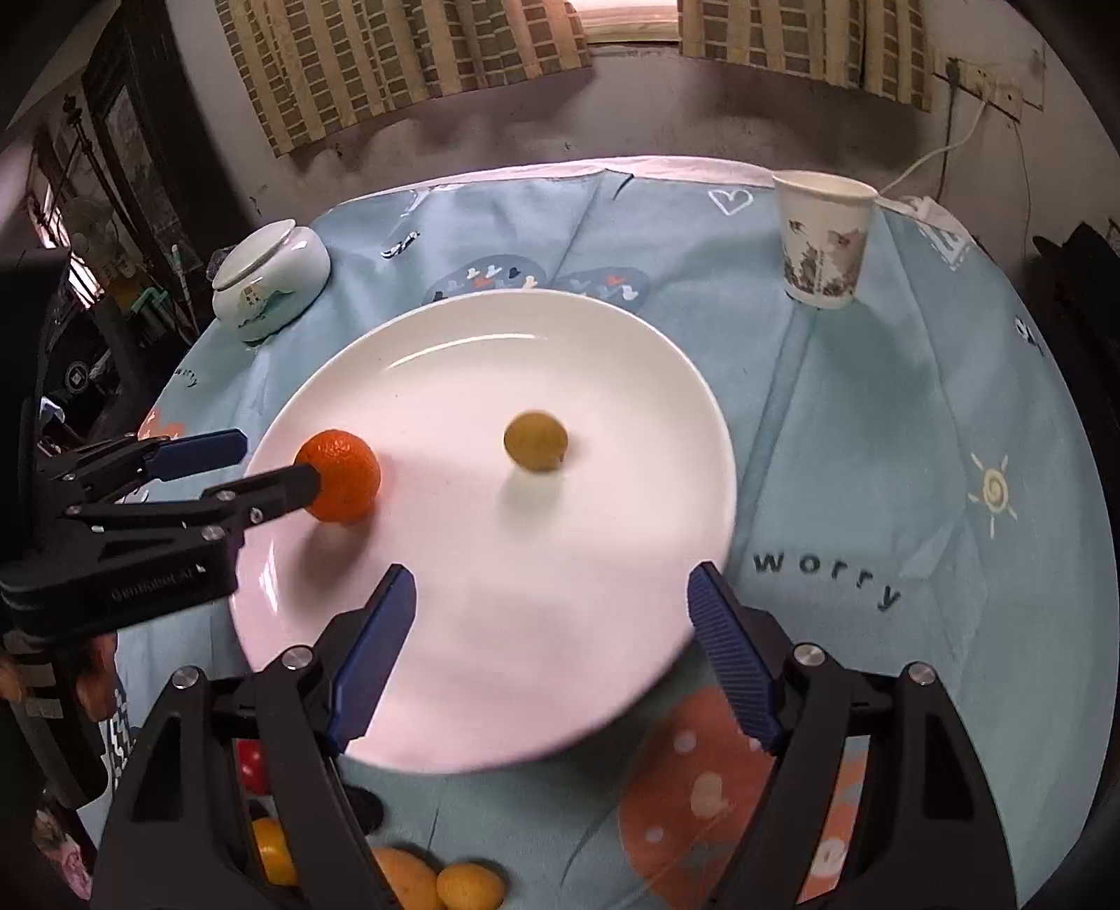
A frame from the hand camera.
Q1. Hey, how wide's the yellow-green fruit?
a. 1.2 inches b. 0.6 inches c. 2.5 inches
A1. a. 1.2 inches

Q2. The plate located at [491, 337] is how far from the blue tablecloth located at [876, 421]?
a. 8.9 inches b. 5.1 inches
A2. a. 8.9 inches

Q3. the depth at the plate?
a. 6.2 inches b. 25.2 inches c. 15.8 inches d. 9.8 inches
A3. d. 9.8 inches

